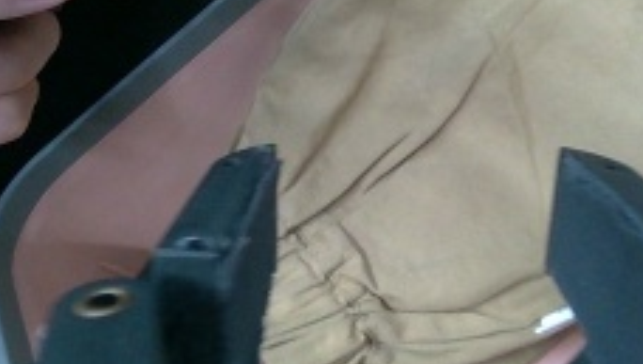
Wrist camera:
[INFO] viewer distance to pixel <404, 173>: 9.2 in
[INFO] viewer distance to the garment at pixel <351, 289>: 8.5 in
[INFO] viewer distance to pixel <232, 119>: 10.6 in
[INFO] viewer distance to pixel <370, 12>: 9.7 in
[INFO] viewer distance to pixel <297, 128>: 9.6 in
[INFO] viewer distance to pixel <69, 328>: 2.5 in
